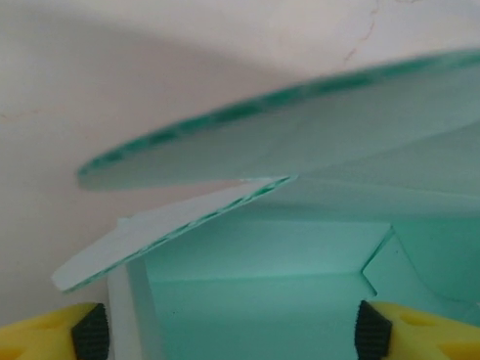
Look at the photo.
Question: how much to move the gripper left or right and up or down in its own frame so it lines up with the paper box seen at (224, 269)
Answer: Left 0.1 inches and down 1.9 inches.

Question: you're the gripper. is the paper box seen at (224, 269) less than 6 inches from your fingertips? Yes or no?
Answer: Yes.

